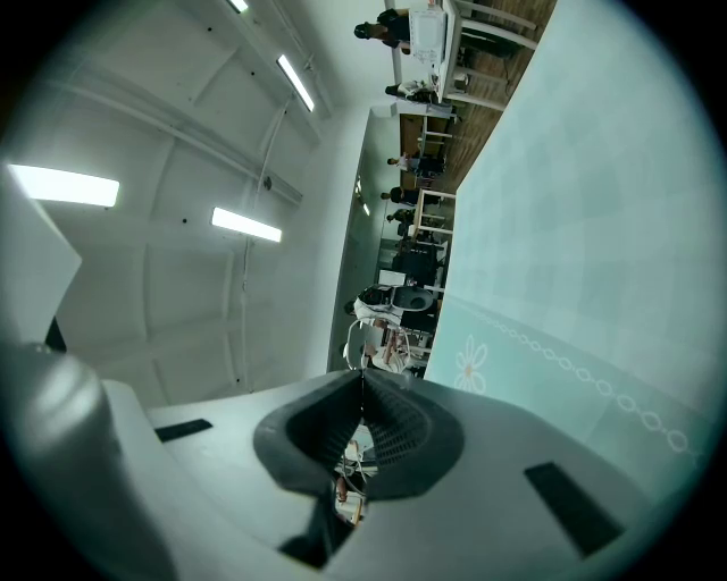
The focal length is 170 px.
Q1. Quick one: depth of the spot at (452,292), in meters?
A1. about 0.53 m

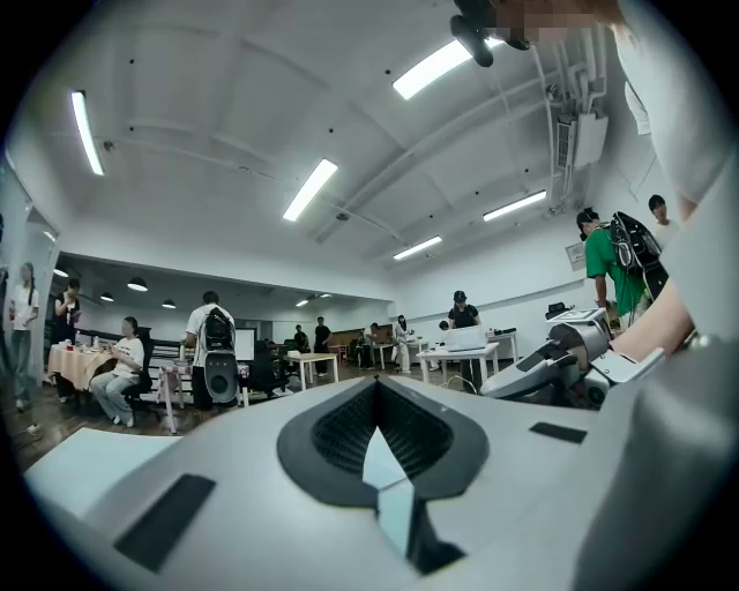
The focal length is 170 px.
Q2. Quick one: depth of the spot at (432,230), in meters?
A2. about 3.88 m

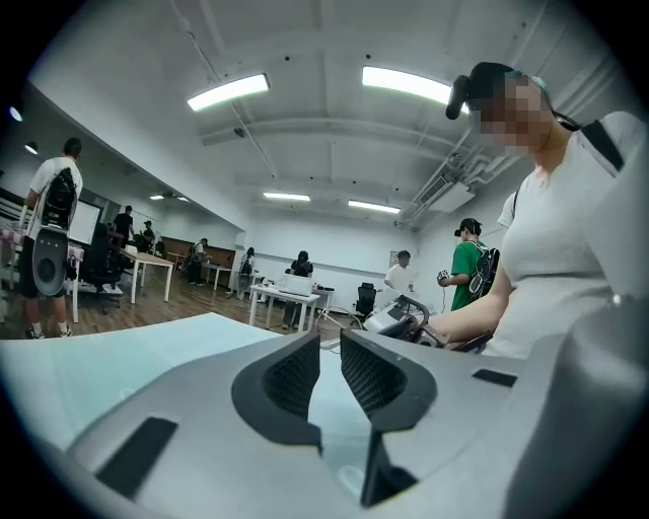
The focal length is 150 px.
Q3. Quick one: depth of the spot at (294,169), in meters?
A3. about 3.41 m

